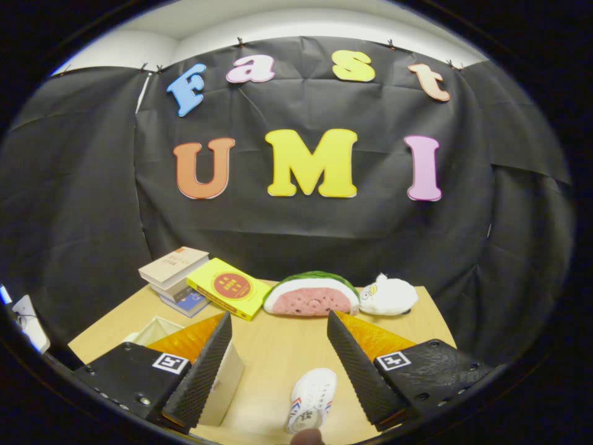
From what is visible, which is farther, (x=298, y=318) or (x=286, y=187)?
(x=286, y=187)

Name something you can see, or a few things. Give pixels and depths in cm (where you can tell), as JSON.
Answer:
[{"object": "storage box", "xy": [225, 380]}, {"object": "white shoe", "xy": [311, 400]}, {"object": "wooden counter", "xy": [277, 346], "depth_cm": 43.1}, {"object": "yellow book", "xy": [228, 287], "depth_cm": 58.9}, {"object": "watermelon slice toy", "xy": [311, 294], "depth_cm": 54.8}, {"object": "white plush toy", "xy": [388, 295], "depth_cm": 52.4}]

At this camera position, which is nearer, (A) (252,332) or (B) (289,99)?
(A) (252,332)

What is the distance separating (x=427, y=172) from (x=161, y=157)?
50.78 inches

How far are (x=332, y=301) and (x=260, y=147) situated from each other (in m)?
0.72

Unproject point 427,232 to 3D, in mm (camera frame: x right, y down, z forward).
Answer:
(578, 47, 733)

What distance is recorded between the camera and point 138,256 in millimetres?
846

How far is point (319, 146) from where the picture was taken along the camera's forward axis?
73.5cm

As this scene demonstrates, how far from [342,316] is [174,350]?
0.12 meters

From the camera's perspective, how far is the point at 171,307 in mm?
537

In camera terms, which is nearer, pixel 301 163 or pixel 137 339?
pixel 137 339

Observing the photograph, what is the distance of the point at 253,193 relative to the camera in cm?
81.3

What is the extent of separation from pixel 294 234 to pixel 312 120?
54.7cm

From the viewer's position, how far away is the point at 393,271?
79.2 cm

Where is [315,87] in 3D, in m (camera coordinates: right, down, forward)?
(0.098, -0.674, 0.668)

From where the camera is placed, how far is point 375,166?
0.72 meters

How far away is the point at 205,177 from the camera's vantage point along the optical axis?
831 mm

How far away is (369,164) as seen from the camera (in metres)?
0.72
